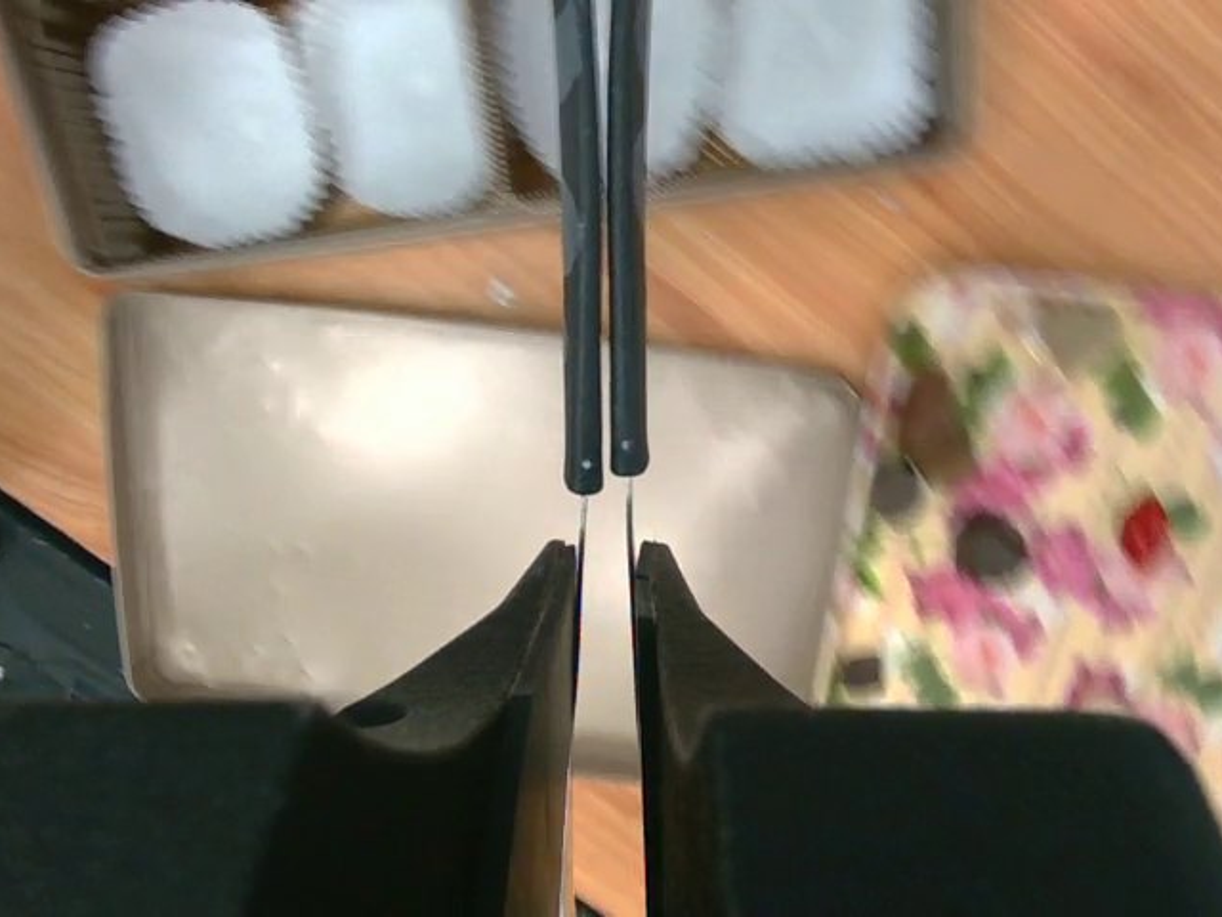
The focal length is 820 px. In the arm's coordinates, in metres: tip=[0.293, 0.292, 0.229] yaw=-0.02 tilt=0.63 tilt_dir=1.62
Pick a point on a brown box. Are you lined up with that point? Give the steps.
Brown box: at (113, 247)
Going straight down, the gripper lands at: (657, 387)
Offset right in the image ≈ -0.202 m
Offset up in the image ≈ 0.059 m
Image right, in the arm's axes = (cos(yaw), sin(yaw)) = (cos(-0.02), sin(-0.02)) = (1.000, -0.020)
Image up, in the arm's axes = (-sin(yaw), cos(yaw)) = (0.020, 1.000)
Move = offset right × image right + offset up × image up = -0.202 × (1.000, -0.020) + 0.059 × (0.020, 1.000) = (-0.201, 0.063) m
Goal = tip + move = (0.293, 0.292) + (-0.201, 0.063) = (0.092, 0.355) m
Distance to move = √((-0.201)² + 0.063²) = 0.211 m
Lined up (within 0.02 m)? 0.211 ≥ 0.02, so no
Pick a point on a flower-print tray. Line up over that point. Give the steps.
Flower-print tray: at (1142, 449)
Going straight down, the gripper lands at: (657, 387)
Offset right in the image ≈ 0.203 m
Offset up in the image ≈ -0.024 m
Image right, in the arm's axes = (cos(yaw), sin(yaw)) = (cos(-0.02), sin(-0.02)) = (1.000, -0.020)
Image up, in the arm's axes = (-sin(yaw), cos(yaw)) = (0.020, 1.000)
Move = offset right × image right + offset up × image up = 0.203 × (1.000, -0.020) + (-0.024) × (0.020, 1.000) = (0.203, -0.028) m
Goal = tip + move = (0.293, 0.292) + (0.203, -0.028) = (0.496, 0.264) m
Distance to move = √(0.203² + (-0.028)²) = 0.205 m
Lined up before the move (within 0.02 m)? 0.205 ≥ 0.02, so no
